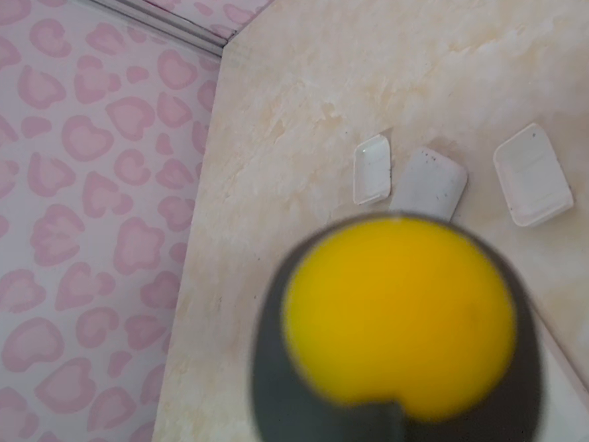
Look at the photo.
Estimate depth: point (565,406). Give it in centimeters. ~20.9 centimeters
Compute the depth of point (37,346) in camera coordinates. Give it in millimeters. ~767 millimeters
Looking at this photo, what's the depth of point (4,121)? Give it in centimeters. ~75.7 centimeters
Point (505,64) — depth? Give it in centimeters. ~28.6 centimeters
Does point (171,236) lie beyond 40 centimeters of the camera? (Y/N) Y
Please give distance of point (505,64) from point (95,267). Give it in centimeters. ~71.3 centimeters
